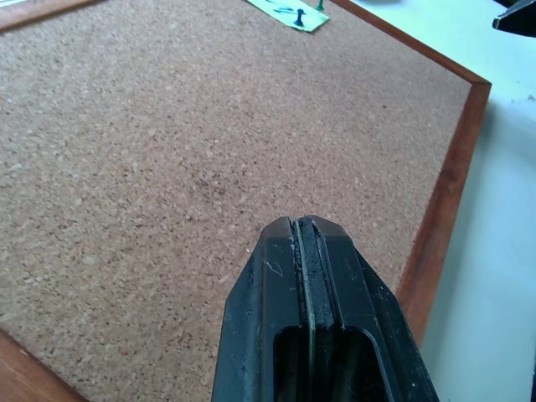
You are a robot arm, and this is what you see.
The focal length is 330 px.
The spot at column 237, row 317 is 0.073 metres above the table.
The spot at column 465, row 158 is 0.000 metres above the table.
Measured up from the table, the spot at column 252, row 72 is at 0.000 metres.
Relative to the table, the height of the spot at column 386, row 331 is 0.082 metres.
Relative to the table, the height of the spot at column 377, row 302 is 0.080 metres.
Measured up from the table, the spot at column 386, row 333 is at 0.082 metres.
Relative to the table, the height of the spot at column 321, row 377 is 0.072 metres.
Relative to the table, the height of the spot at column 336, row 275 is 0.079 metres.
